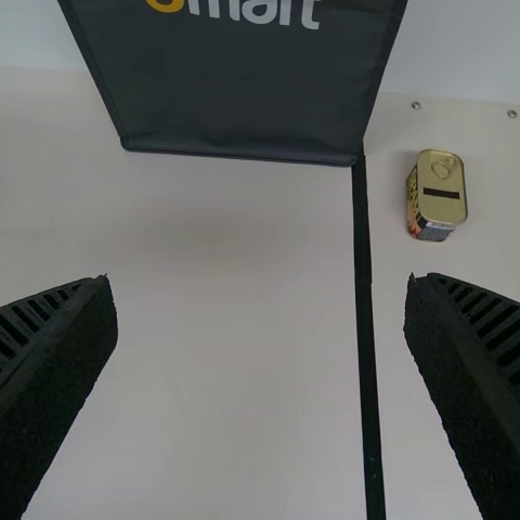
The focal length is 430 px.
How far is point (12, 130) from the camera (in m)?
0.530
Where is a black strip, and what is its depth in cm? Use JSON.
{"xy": [361, 219], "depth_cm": 51.0}
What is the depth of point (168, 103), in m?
0.465
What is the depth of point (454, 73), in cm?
57.8
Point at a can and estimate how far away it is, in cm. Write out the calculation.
Pixel: (436, 189)
Edges: (437, 150), (437, 241)
Size in pixels = 241 - 150 = 91 px
Physical size ≈ 10.9 cm
Depth = focal length × physical size / size in pixels = 430 × 10.9 / 91 = 51.5 cm
